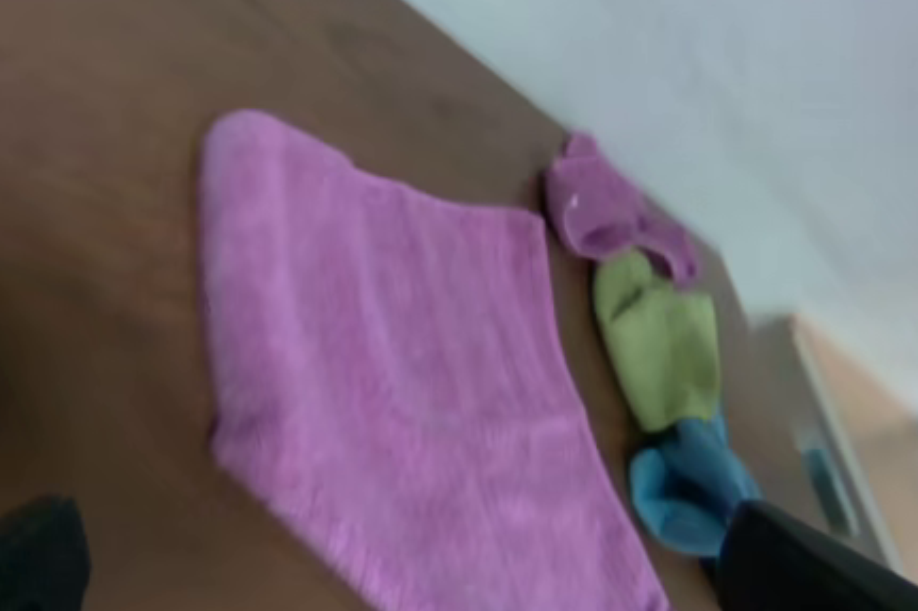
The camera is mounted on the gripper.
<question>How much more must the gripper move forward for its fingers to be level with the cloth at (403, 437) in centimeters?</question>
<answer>~20.2 centimeters</answer>
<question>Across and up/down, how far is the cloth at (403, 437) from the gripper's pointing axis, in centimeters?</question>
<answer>0.4 centimeters right, 14.2 centimeters down</answer>
